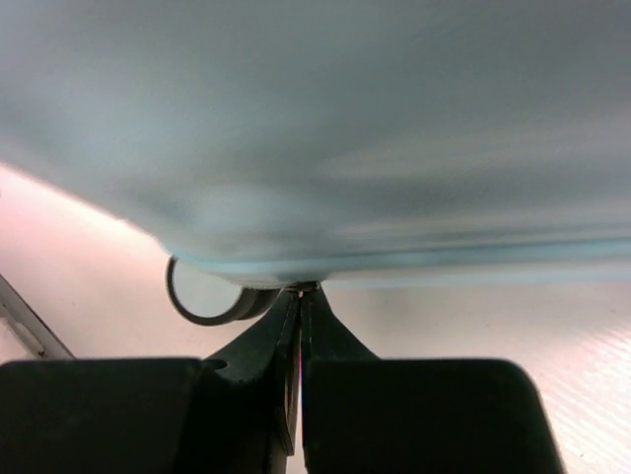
Q1. From the camera, how far is the point at <234, 351> in m?
A1. 0.083 meters

Q2. Which of these two is further from the camera: the point at <135, 313>, the point at <28, 204>?
A2. the point at <28, 204>

Q3. Camera distance of the point at <579, 434> in m?
A3. 0.183 meters

Q4. Would you say the point at <481, 380> is behind the point at <44, 200>, depth-wise, from the camera's view? Write 1 for yes and 0 for no.
A4. 0

Q5. need distance the point at <44, 200> to the point at <481, 380>
(in m)
A5. 0.405 meters

Q6. what is distance of the point at <277, 324> to the camera
(in m)
A6. 0.099 meters

Q7. What's the distance between the point at <28, 204> and the point at <277, 324> in m?
A7. 0.356 meters

